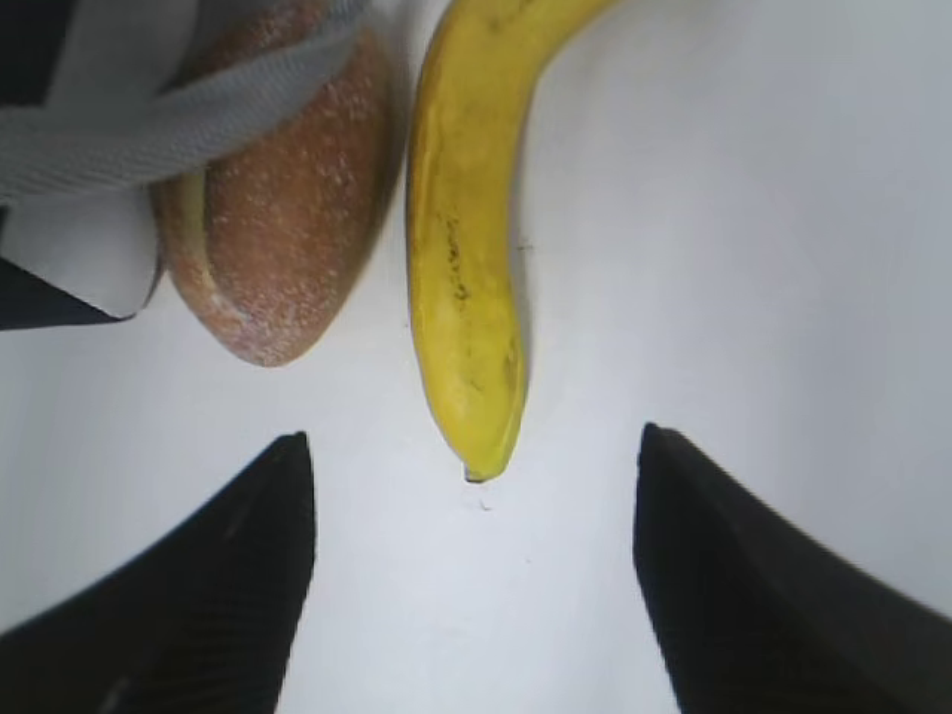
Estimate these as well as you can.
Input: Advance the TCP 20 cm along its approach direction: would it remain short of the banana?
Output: no
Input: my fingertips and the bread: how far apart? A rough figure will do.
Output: about 12 cm
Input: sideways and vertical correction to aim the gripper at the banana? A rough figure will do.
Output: 1 cm to the right / 6 cm up
